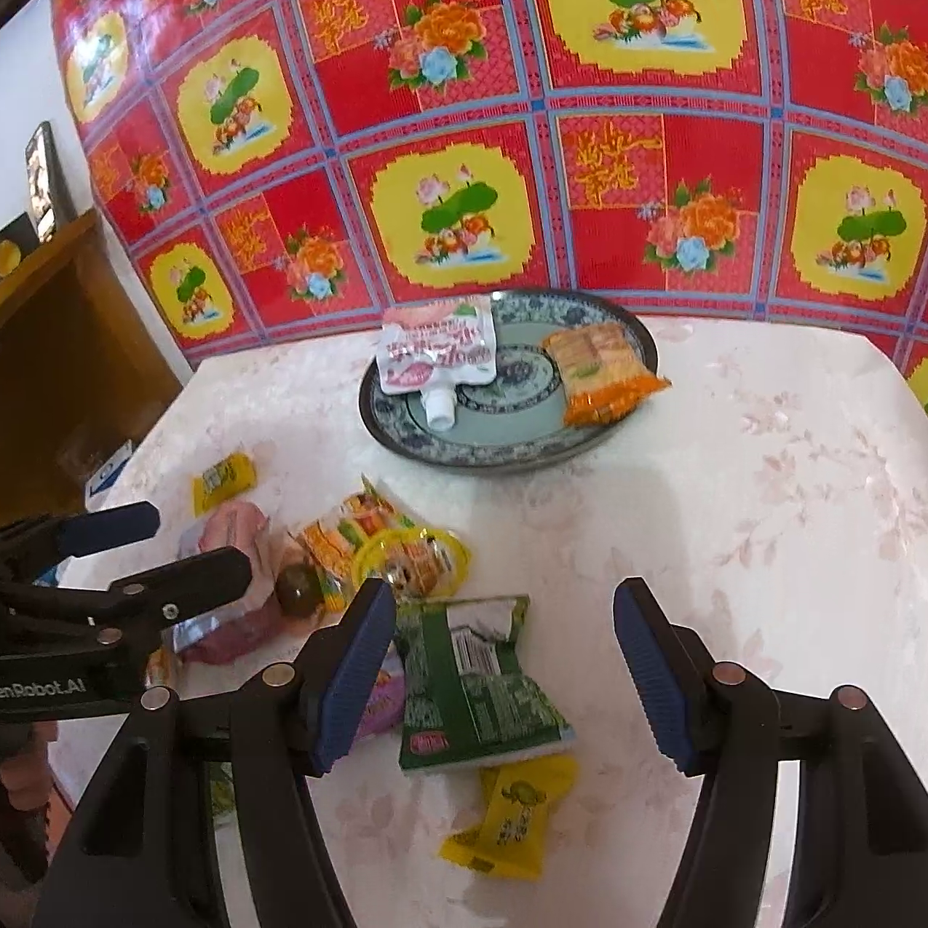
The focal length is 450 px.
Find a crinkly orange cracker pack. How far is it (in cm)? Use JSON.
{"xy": [600, 372], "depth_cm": 20.1}
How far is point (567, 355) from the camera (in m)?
0.232
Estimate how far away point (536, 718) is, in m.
0.128
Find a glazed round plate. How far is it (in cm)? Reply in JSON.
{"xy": [498, 455], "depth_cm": 21.7}
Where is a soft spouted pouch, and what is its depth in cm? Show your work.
Pixel: (436, 354)
Edges: (378, 374), (496, 357)
Span in the image = sqrt((496 - 378)^2 + (374 - 357)^2) = 119 px
True span ≈ 7.0 cm
Depth = focal length * true span / span in the image = 450 * 7.0 / 119 = 26.5 cm
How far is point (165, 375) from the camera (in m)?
0.436
